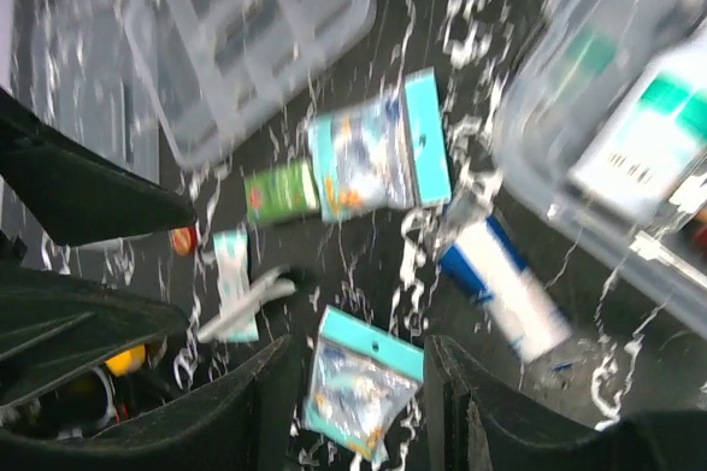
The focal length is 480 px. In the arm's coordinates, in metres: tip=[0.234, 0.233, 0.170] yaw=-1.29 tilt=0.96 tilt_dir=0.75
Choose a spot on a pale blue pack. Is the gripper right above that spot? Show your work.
Pale blue pack: pixel (378, 153)
Going straight down, the gripper lands at: (492, 309)
Offset right in the image ~ -0.083 m
Offset up in the image ~ 0.096 m
Image right, in the arm's axes = (cos(yaw), sin(yaw)) = (cos(-1.29), sin(-1.29)) = (0.277, -0.961)
Image up, in the arm's axes = (-sin(yaw), cos(yaw)) = (0.961, 0.277)
Move = offset right * image right + offset up * image up = -0.083 * (0.277, -0.961) + 0.096 * (0.961, 0.277) = (0.069, 0.106) m
New position = tip + move = (0.234, 0.233) + (0.069, 0.106) = (0.303, 0.339) m
Distance to move = sqrt(0.069**2 + 0.106**2) = 0.126 m
Lined up (within 0.02 m)? 0.126 >= 0.02, so no
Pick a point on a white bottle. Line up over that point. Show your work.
White bottle: pixel (691, 89)
Going straight down, the gripper lands at: (492, 309)
Offset right in the image ~ 0.088 m
Offset up in the image ~ 0.097 m
Image right, in the arm's axes = (cos(yaw), sin(yaw)) = (cos(-1.29), sin(-1.29)) = (0.277, -0.961)
Image up, in the arm's axes = (-sin(yaw), cos(yaw)) = (0.961, 0.277)
Move = offset right * image right + offset up * image up = 0.088 * (0.277, -0.961) + 0.097 * (0.961, 0.277) = (0.118, -0.058) m
New position = tip + move = (0.234, 0.233) + (0.118, -0.058) = (0.352, 0.175) m
Distance to move = sqrt(0.118**2 + (-0.058)**2) = 0.131 m
Already lined up (within 0.02 m)? 0.131 >= 0.02, so no
